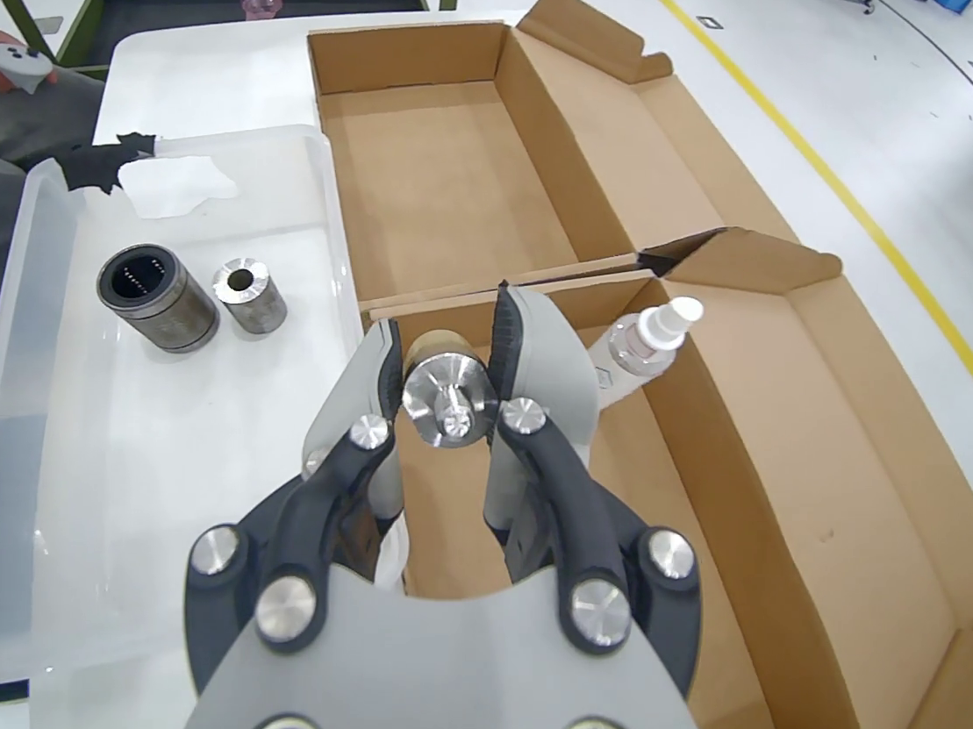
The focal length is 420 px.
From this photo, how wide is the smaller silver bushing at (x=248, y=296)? About 35 millimetres
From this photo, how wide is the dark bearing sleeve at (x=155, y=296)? About 49 millimetres
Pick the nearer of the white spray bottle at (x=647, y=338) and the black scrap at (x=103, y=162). The white spray bottle
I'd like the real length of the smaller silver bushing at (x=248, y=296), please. About 59 millimetres
